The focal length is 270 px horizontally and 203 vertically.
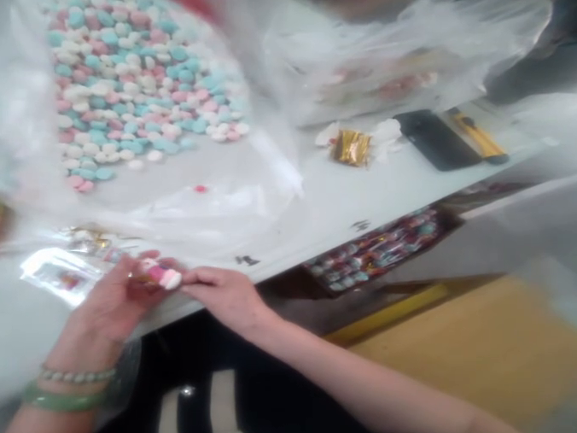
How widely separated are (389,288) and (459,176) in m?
0.636

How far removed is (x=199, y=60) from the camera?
1.505 ft

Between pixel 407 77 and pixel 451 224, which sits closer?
pixel 407 77

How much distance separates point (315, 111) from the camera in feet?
1.676

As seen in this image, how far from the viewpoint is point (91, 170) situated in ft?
1.282

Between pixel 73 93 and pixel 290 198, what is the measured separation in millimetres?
420

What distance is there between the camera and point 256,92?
49.2 cm

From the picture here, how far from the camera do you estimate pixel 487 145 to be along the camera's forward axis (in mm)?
583

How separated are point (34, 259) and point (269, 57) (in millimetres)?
589

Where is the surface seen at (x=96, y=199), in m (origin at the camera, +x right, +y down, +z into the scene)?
(-0.301, -0.036, 0.370)

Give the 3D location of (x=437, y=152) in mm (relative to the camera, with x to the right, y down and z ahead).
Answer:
(251, -149, 565)

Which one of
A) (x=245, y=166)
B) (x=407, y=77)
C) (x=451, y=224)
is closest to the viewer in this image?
(x=245, y=166)

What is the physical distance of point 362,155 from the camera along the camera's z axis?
1.702ft

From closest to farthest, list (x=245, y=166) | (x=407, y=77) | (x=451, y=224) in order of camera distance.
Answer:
(x=245, y=166)
(x=407, y=77)
(x=451, y=224)

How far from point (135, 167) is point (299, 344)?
0.412 m

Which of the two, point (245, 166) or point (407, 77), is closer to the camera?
point (245, 166)

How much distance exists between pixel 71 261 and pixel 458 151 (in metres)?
0.683

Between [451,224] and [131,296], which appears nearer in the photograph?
[131,296]

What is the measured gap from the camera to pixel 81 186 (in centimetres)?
37.7

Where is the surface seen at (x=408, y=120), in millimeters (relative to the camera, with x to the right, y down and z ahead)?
(208, -233, 574)

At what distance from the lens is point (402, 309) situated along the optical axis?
664 mm

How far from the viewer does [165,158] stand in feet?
1.444

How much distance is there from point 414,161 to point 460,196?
0.334 metres
